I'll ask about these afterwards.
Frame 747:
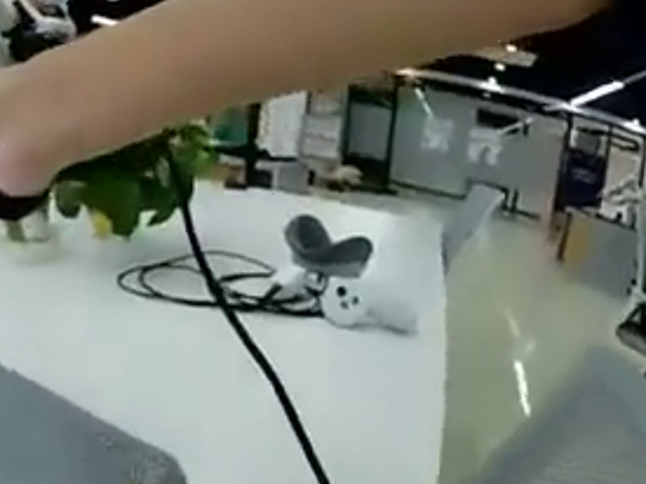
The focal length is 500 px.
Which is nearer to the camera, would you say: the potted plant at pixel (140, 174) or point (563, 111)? The potted plant at pixel (140, 174)
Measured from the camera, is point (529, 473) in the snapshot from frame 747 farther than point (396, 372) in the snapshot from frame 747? No
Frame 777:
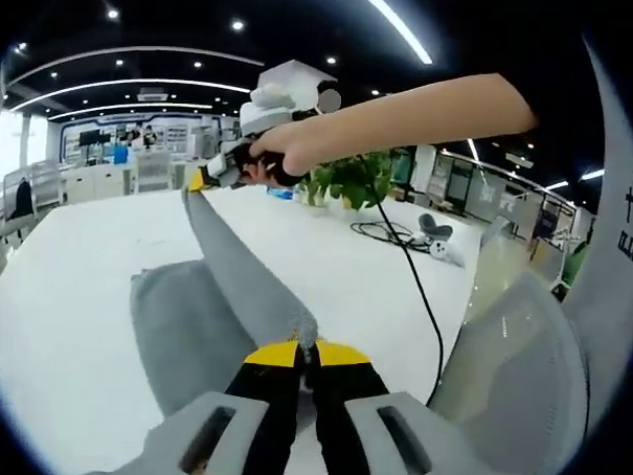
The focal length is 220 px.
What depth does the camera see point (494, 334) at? 24.6 cm
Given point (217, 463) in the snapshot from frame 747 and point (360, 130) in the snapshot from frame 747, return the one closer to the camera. Point (217, 463) in the snapshot from frame 747
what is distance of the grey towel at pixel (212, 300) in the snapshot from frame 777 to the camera 30.3 cm
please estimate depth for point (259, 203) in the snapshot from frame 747 154.0 cm
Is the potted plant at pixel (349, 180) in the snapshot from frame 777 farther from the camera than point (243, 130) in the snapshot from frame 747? No
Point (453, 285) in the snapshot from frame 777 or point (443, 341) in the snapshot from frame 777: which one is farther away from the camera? Point (453, 285) in the snapshot from frame 777
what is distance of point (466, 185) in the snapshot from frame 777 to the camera 510.5 cm
